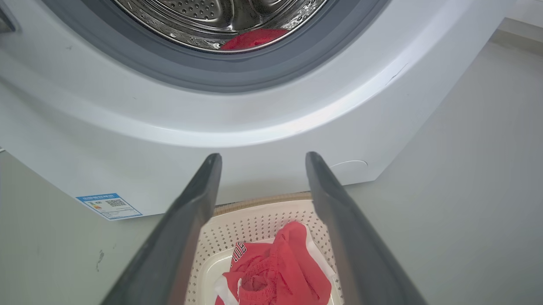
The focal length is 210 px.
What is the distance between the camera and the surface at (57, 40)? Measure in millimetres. 184 mm
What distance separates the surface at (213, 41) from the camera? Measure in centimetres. 54.1 cm
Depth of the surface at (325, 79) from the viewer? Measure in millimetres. 275 mm
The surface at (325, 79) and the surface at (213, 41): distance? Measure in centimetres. 39.6 cm
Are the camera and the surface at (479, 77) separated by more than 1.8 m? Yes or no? No
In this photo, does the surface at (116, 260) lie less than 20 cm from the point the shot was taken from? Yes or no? No
